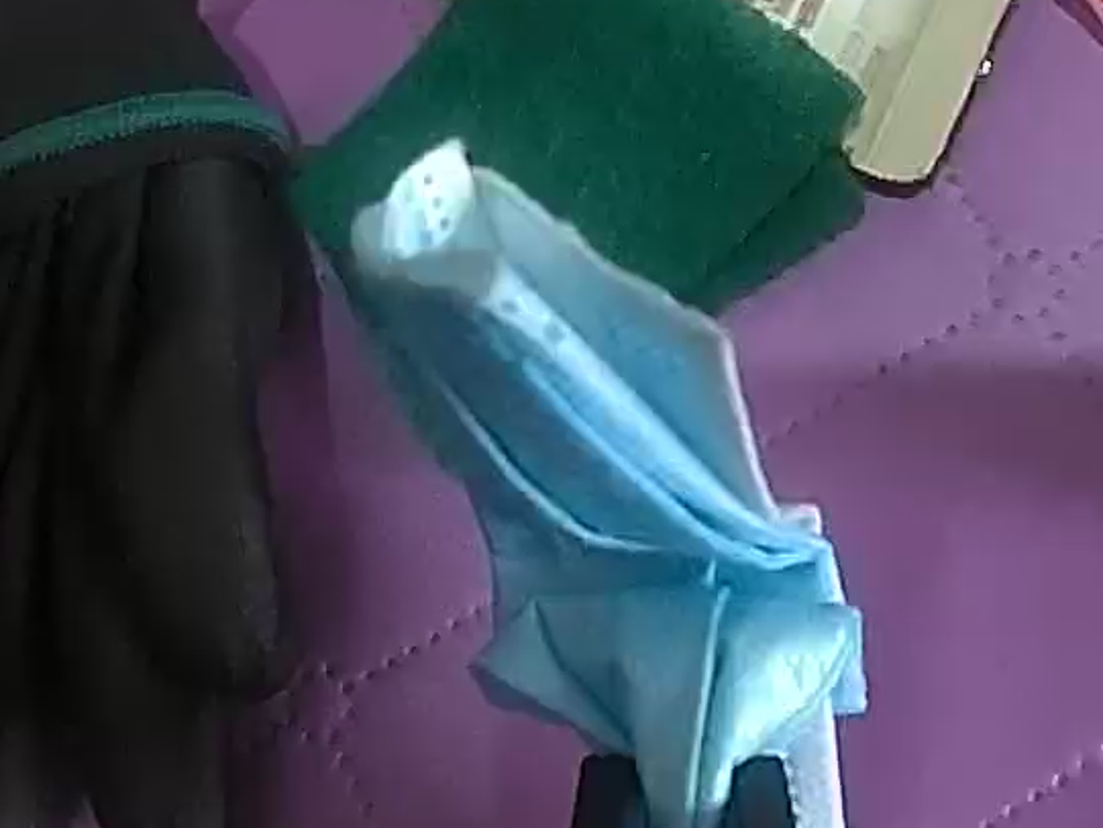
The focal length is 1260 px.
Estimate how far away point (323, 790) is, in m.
0.170
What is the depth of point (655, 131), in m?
0.171
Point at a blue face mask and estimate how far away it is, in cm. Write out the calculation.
Pixel: (673, 616)
Endpoints: (555, 718), (849, 606)
Span in the image = √((849 - 555)² + (718 - 606)²) = 315 px
True span ≈ 3.2 cm
Distance = focal length · true span / span in the image = 1260 · 3.2 / 315 = 12.8 cm
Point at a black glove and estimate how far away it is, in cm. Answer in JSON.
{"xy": [94, 606], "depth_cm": 15.4}
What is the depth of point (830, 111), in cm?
16.4
